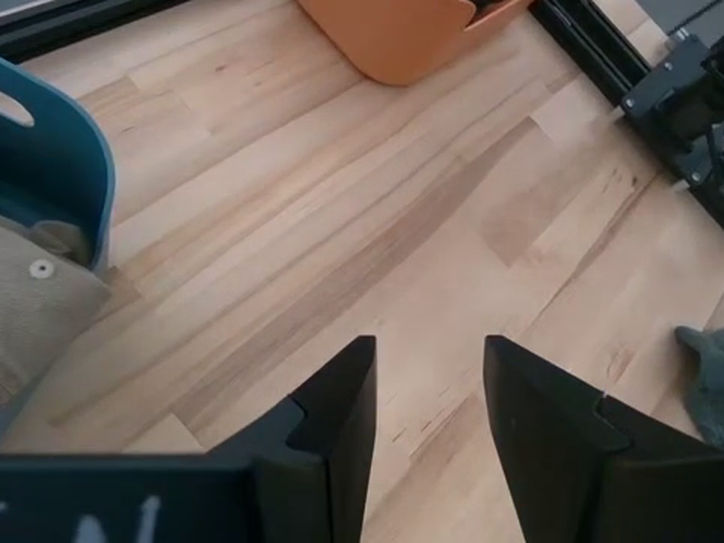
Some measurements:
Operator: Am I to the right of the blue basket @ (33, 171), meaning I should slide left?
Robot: yes
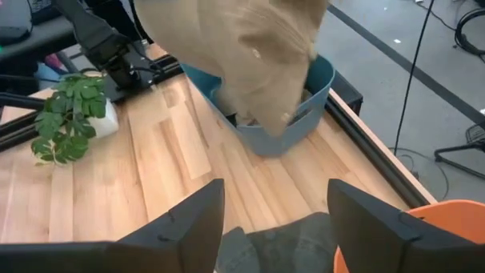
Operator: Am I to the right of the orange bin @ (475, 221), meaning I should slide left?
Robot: no
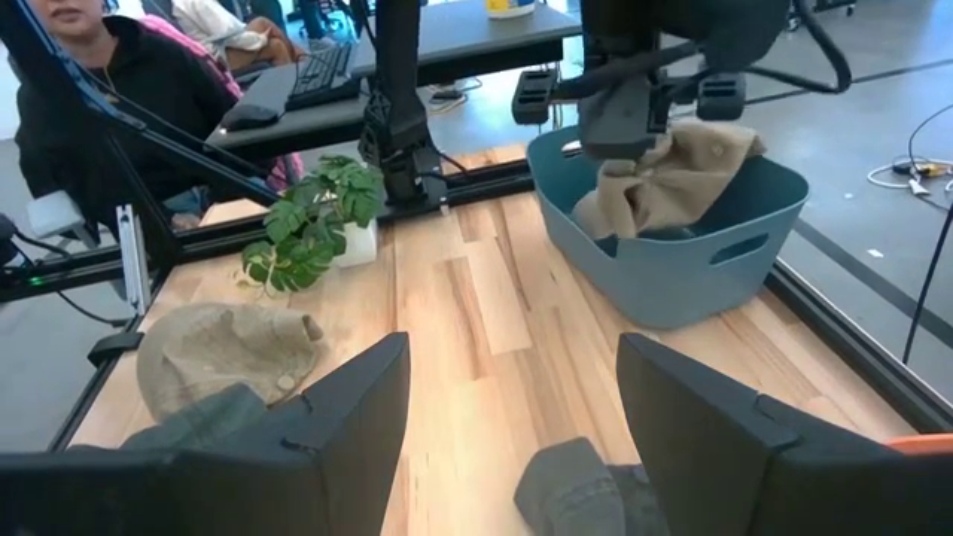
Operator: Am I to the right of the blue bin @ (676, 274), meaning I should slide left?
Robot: no
